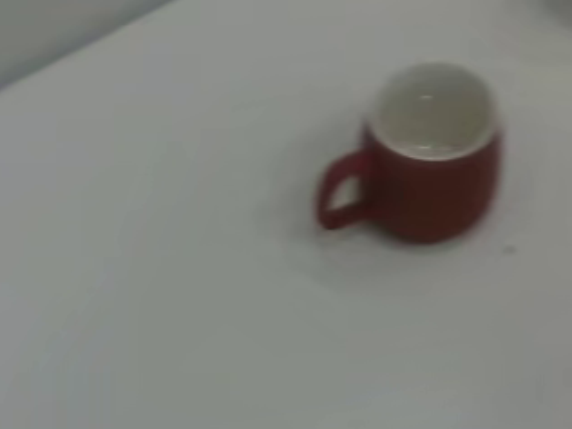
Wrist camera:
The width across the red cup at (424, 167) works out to 8.6 cm.
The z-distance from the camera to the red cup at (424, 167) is 64.9 cm.
